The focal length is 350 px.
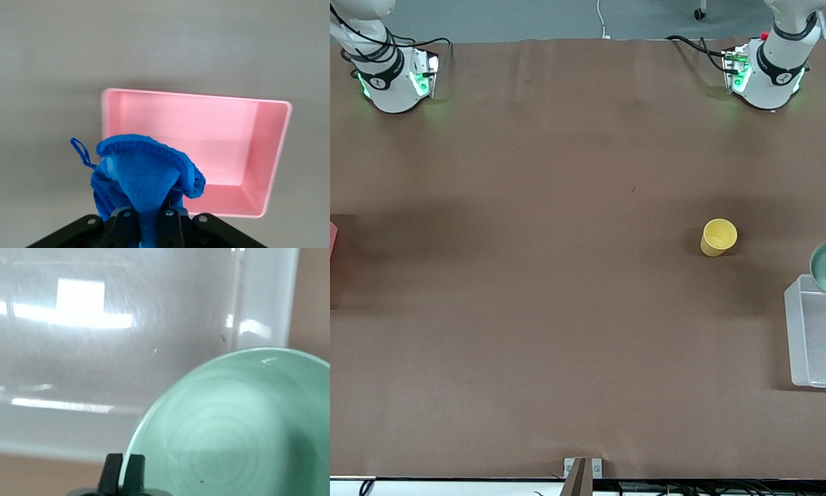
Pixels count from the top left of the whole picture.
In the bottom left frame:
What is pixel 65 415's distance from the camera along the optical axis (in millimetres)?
341

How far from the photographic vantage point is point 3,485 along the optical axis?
0.348 m

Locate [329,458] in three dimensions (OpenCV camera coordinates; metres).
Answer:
(0.082, 0.043, 0.181)

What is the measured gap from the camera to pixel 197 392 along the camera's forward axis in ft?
0.623

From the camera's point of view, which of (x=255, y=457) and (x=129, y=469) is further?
(x=255, y=457)

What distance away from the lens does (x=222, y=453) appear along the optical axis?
0.649ft

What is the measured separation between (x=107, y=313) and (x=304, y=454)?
0.702 feet

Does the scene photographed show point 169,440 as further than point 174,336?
No

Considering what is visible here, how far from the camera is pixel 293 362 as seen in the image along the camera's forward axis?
163 mm

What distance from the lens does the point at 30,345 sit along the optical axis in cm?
33.2

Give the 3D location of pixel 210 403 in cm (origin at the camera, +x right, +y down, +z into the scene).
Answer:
(2.4, 1.7, 19.2)

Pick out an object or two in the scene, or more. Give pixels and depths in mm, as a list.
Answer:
- bowl (279, 453): 197 mm

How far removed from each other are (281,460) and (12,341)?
0.263 meters

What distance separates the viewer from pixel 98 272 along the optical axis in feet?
1.066

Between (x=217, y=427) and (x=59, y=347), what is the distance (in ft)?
0.646

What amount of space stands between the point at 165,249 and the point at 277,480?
224 mm

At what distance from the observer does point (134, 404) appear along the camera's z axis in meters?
0.342

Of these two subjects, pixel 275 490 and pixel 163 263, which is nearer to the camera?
pixel 275 490
